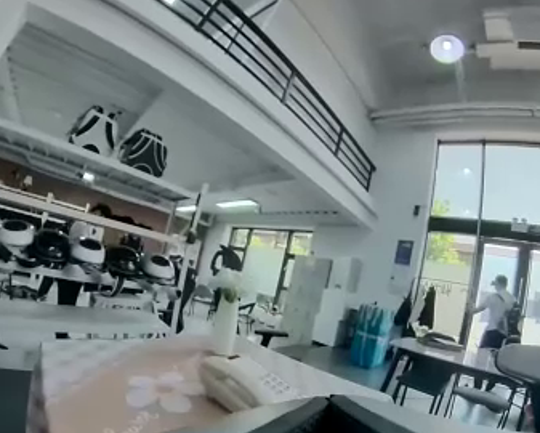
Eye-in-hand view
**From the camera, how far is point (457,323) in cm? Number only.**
283

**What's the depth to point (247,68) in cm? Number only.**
268

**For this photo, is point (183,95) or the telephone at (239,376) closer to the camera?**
telephone at (239,376)

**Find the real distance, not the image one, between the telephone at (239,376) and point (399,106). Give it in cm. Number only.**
578

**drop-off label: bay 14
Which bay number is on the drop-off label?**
The drop-off label says bay 14.

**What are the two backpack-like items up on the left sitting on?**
They're sitting on the top shelf of the white rack.

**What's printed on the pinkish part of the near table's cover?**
It has a large white flower printed on it.

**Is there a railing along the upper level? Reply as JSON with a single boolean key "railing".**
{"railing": true}

